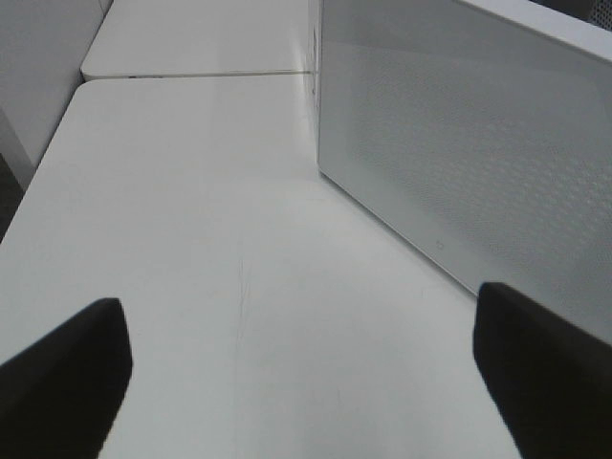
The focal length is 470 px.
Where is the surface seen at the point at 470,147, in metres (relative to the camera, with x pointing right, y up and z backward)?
(0.128, 0.047, -0.363)

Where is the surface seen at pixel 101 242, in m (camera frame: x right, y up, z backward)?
(-0.216, -0.036, -0.507)

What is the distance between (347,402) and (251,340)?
99 millimetres

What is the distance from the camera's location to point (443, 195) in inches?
16.23

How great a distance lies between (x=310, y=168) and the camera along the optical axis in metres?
0.58

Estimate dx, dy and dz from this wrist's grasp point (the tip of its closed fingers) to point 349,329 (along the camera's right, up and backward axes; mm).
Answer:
(41, -78, -308)

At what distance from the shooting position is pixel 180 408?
0.39 meters

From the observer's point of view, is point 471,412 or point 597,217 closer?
point 597,217

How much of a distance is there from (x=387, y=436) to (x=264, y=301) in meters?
0.16

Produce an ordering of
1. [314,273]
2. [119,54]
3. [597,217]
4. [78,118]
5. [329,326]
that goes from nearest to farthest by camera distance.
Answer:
[597,217], [329,326], [314,273], [78,118], [119,54]

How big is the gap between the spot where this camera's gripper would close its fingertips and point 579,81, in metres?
0.24

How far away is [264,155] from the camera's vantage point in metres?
0.60

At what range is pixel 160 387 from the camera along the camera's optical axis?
398 mm

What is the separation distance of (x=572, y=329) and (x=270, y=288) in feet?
1.26

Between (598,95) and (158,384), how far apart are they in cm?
38.1

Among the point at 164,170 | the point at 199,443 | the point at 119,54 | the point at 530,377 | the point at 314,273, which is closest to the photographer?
the point at 530,377

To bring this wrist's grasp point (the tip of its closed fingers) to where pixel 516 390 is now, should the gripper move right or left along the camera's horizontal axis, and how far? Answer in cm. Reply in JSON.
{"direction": "right", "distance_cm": 4.6}

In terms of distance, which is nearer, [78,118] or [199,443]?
[199,443]

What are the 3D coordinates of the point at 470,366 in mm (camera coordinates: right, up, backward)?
(141, -134, -403)

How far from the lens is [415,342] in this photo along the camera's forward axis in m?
0.42

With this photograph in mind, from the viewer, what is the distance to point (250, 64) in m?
0.75

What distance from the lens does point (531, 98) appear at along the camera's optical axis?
0.30m

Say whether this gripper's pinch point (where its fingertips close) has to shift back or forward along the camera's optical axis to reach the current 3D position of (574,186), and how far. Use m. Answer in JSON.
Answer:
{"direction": "forward", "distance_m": 0.187}

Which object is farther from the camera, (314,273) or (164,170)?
(164,170)

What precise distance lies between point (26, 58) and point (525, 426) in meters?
0.67

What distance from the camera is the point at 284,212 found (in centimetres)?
53.0
